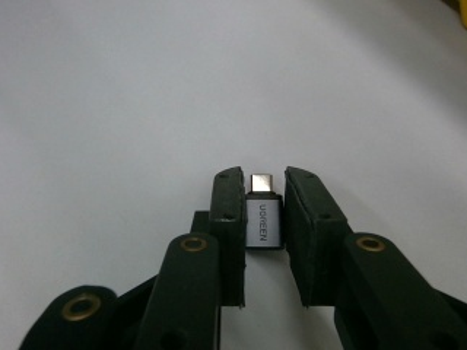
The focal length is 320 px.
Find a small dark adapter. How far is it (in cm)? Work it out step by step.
Pixel: (264, 201)
Edges: (264, 174), (264, 248)
Span in the image = 248 − 174 = 74 px
True span ≈ 2.2 cm
Distance from the camera = focal length × true span ÷ span in the image = 320 × 2.2 ÷ 74 = 9.5 cm
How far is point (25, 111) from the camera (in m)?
0.130
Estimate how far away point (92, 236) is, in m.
0.110
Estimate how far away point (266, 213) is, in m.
0.089
